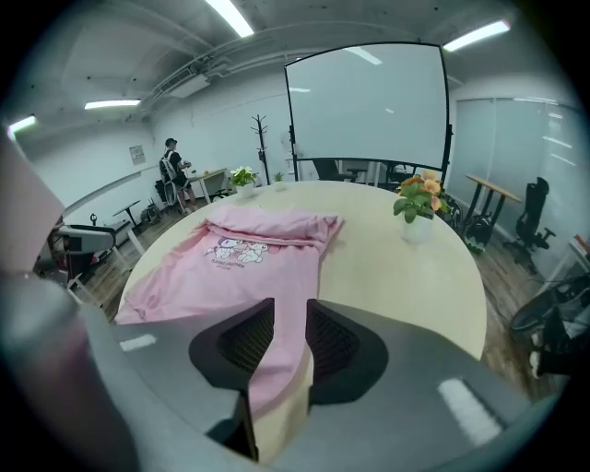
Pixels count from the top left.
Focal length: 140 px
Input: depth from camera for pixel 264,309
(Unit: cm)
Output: 8.7
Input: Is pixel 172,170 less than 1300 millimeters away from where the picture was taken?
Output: No
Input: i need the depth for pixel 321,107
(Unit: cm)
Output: 85.9
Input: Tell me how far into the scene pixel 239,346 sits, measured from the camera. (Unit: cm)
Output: 6.7
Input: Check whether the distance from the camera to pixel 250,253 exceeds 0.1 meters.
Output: Yes
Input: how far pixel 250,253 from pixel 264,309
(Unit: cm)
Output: 21.2
